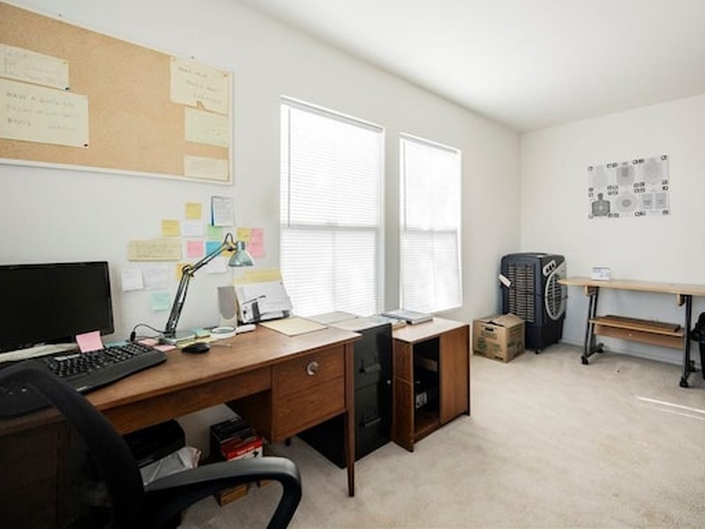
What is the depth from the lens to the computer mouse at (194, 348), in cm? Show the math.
Edges: (182, 348), (210, 347)
True span across the line of sight ≈ 12.0 cm
Span in pixels = √((210 − 182)² + (348 − 347)²) = 28 px
Focal length ≈ 360 px
Distance = focal length × true span / span in pixels = 360 × 12.0 / 28 = 154.3 cm
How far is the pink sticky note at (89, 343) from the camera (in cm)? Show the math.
Edges: (76, 344), (102, 338)
True span across the line of sight ≈ 10.4 cm
Span in pixels = √((102 − 76)² + (344 − 338)²) = 27 px
Distance = focal length × true span / span in pixels = 360 × 10.4 / 27 = 138.7 cm
